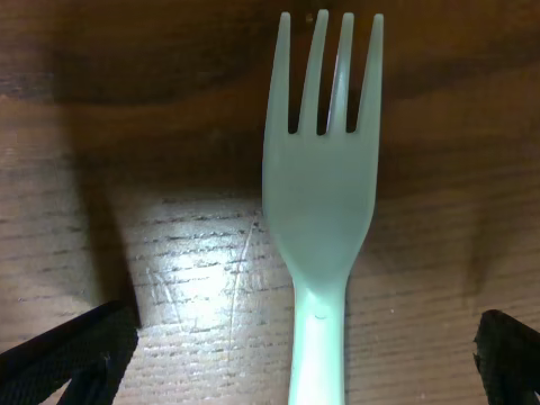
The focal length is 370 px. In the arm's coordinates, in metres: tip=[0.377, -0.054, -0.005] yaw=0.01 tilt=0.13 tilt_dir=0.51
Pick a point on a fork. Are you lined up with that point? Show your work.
Fork: at (320, 168)
Going straight down, the gripper lands at: (300, 327)
Gap right in the image: about 0.004 m
Gap up in the image: about 0.044 m
Image right, in the arm's axes = (cos(yaw), sin(yaw)) = (cos(0.01), sin(0.01)) = (1.000, 0.010)
Image up, in the arm's axes = (-sin(yaw), cos(yaw)) = (-0.010, 1.000)
Move = gap right * image right + gap up * image up = 0.004 * (1.000, 0.010) + 0.044 * (-0.010, 1.000) = (0.004, 0.044) m
New position = tip + move = (0.377, -0.054) + (0.004, 0.044) = (0.381, -0.010) m
Distance to move = sqrt(0.004^2 + 0.044^2) = 0.044 m
Lined up (within 0.02 m)? 0.044 >= 0.02, so no
